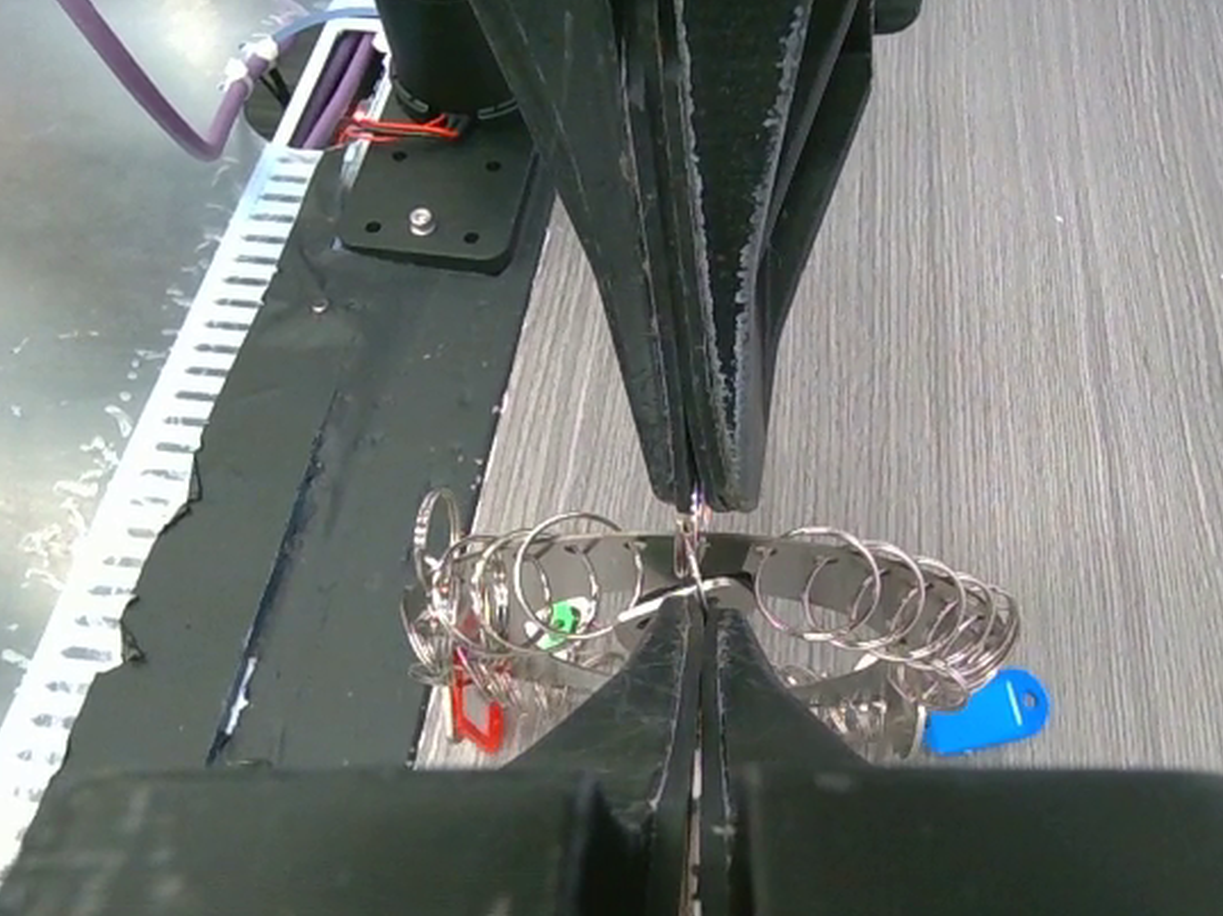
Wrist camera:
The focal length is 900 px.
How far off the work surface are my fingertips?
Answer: about 0.139 m
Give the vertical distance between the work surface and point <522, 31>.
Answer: about 0.215 m
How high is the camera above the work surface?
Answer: about 0.281 m
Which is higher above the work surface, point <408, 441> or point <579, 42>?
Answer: point <579, 42>
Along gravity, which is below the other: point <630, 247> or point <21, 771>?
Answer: point <21, 771>
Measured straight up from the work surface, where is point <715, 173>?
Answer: about 0.204 m
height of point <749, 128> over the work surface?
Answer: about 0.209 m
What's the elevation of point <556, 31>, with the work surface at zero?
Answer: about 0.216 m
